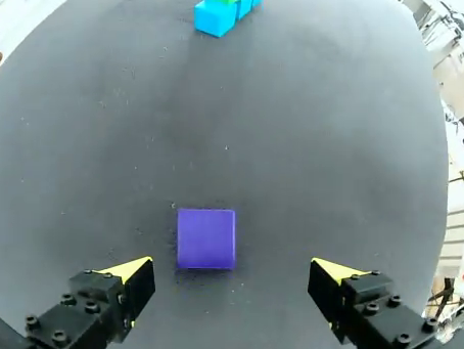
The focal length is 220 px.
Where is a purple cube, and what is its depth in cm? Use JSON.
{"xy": [205, 229], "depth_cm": 10.7}
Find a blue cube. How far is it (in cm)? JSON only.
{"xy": [215, 16], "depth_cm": 15.4}
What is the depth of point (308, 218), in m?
0.14
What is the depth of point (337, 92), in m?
0.18
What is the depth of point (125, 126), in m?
0.15
